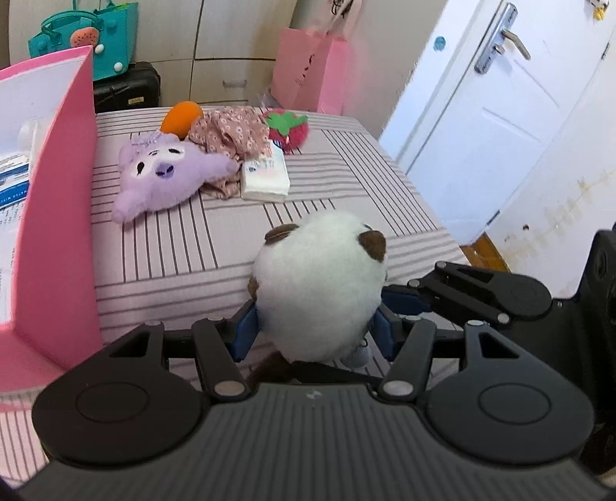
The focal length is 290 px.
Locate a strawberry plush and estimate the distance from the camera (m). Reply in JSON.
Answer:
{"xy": [287, 129], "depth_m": 0.303}

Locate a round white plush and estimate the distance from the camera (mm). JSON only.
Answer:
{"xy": [320, 293], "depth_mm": 123}

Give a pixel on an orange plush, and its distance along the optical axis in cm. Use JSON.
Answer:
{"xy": [180, 119], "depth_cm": 25.9}

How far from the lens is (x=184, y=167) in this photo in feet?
0.681

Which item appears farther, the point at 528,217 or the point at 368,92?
the point at 528,217

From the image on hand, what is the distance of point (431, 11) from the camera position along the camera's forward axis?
414 millimetres

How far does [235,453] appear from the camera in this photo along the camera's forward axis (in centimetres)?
3.9

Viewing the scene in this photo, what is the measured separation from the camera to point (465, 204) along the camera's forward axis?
103.6 centimetres

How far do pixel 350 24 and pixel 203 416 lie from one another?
0.844 metres

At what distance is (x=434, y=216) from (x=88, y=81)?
41.4cm

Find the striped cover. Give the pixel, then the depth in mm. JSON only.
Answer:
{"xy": [347, 173], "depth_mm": 336}

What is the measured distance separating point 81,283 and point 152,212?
0.328 feet

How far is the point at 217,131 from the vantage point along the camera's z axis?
23.4cm

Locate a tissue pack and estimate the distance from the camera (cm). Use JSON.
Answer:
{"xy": [266, 174], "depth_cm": 25.6}

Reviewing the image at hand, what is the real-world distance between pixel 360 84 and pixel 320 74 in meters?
0.105

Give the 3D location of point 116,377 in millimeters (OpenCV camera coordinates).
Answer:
(-49, 34, 53)

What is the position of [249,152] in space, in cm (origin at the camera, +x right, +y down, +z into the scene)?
(-5.7, -7.9, 25.2)

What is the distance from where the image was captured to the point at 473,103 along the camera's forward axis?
0.612 m

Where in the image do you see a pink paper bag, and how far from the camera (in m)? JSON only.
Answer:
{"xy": [308, 73], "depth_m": 0.706}

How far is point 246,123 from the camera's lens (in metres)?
0.254

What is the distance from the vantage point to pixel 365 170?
353mm

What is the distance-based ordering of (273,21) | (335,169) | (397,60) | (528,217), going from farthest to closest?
1. (528,217)
2. (273,21)
3. (397,60)
4. (335,169)

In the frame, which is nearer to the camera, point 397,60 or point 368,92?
point 397,60
